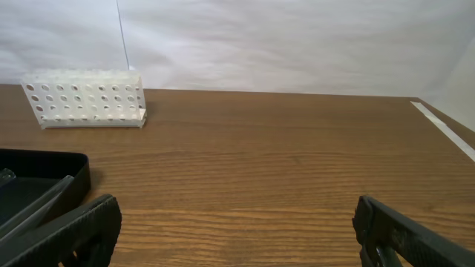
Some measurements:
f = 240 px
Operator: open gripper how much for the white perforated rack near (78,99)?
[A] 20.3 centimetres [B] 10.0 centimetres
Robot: B
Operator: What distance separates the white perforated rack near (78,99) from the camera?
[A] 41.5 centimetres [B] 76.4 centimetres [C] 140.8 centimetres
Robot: A
